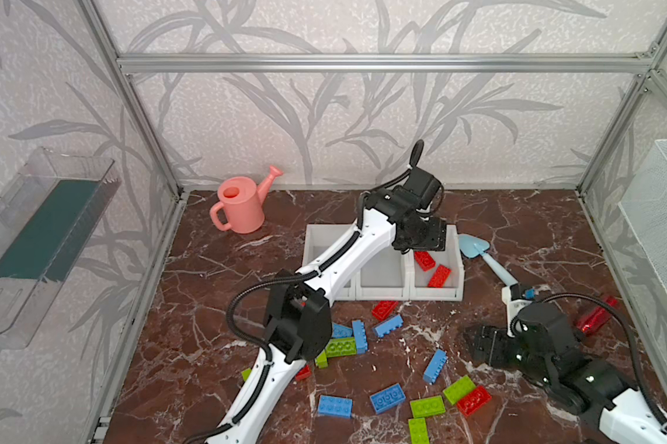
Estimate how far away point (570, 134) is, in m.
1.142
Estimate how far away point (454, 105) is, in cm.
107.5
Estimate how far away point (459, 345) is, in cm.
93.4
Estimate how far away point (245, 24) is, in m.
0.917
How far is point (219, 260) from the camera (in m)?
1.076
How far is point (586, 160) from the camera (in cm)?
120.0
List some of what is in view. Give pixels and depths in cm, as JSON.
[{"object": "red lego near bin", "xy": [383, 310], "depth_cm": 96.0}, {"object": "blue lego", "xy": [328, 405], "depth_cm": 83.5}, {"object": "blue lego", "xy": [396, 322], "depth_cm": 93.8}, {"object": "blue lego right tilted", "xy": [438, 359], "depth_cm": 87.9}, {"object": "blue lego upright", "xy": [358, 328], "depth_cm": 93.5}, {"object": "pink watering can", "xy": [243, 202], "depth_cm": 105.6}]
